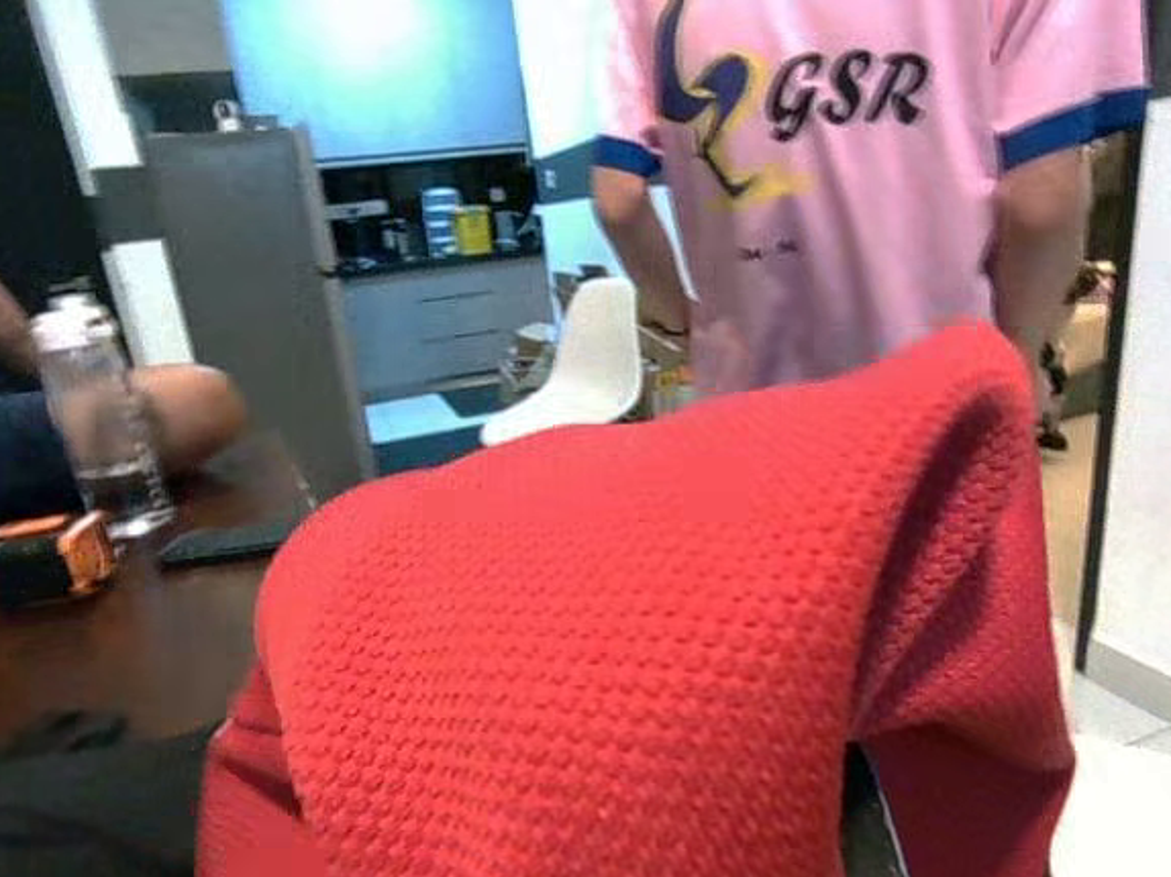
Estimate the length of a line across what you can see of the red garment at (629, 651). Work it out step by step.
True size ≈ 8.3 cm
Edges: (260, 651), (1055, 651)
Size in the image = 1055 - 260 = 795 px
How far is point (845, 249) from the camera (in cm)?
81.7
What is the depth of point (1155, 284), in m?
1.486
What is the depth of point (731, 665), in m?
0.061
